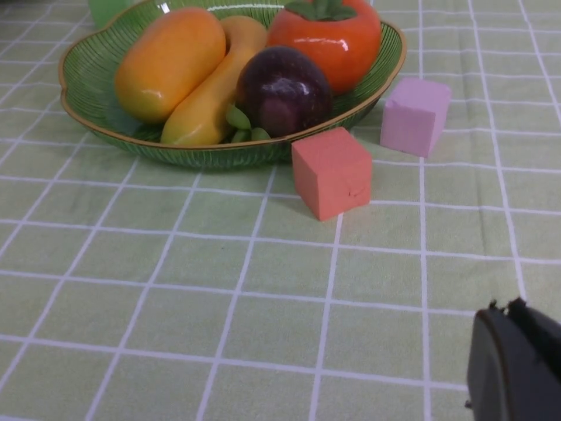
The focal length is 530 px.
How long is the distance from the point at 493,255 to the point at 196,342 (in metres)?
0.161

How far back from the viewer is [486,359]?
3.47 inches

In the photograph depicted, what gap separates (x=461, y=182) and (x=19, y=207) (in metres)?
0.279

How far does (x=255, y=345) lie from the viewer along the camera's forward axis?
0.253 meters

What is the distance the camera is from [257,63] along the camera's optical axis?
328mm

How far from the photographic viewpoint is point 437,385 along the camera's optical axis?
0.230 m

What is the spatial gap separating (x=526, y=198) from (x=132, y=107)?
10.04 inches

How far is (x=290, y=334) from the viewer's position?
255mm

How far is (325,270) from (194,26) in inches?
7.75

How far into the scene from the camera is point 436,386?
0.751ft

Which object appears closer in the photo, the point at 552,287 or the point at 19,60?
the point at 552,287

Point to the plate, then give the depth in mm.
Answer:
[89,76], 409 mm

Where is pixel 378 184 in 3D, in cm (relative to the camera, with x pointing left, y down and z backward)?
(-6.2, -1.6, -33.1)

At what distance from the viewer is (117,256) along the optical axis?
11.98 inches

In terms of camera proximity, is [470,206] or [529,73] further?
[529,73]

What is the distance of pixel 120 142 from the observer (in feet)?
1.090

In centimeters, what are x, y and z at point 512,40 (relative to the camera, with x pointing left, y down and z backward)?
(-20.0, -14.7, -45.5)

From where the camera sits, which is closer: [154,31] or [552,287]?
[552,287]
